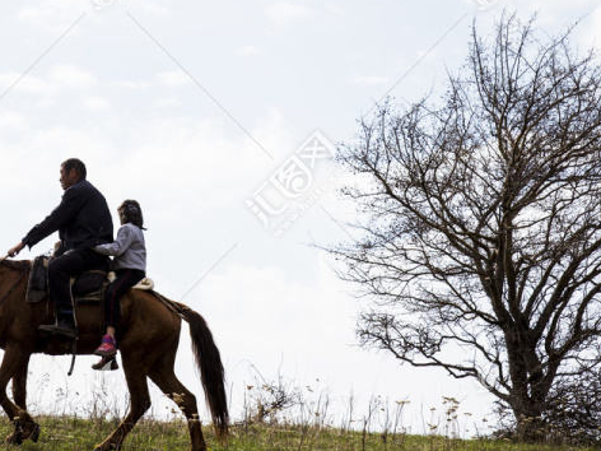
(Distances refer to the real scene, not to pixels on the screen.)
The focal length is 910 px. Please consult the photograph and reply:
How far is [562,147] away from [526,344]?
11.8 feet

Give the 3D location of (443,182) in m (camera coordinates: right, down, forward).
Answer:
(2.55, -0.76, 16.26)

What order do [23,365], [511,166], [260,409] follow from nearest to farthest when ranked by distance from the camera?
1. [23,365]
2. [260,409]
3. [511,166]

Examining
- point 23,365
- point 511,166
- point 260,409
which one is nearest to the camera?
point 23,365

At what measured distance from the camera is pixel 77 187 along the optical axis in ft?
35.3

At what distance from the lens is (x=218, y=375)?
36.7ft

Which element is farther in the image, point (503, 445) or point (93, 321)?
point (503, 445)

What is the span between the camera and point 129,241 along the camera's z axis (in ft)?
35.5

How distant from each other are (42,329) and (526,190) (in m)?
9.19

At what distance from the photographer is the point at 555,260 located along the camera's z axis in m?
16.0

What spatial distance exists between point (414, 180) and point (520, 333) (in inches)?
132

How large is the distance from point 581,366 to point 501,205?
309cm

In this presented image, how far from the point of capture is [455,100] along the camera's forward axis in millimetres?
16751

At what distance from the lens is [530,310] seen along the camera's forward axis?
54.3 feet

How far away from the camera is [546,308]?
54.3 feet

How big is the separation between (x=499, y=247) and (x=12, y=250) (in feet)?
30.0

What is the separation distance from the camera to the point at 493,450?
13806 mm

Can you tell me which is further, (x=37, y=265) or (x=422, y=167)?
(x=422, y=167)

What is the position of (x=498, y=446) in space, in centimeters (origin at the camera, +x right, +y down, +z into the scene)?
(306, 341, 1433)

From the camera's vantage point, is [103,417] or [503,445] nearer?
[103,417]

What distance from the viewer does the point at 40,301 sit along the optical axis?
1073 cm

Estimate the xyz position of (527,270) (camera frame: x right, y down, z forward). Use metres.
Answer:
(4.05, 0.80, 16.37)

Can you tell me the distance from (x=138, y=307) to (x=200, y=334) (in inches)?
33.6
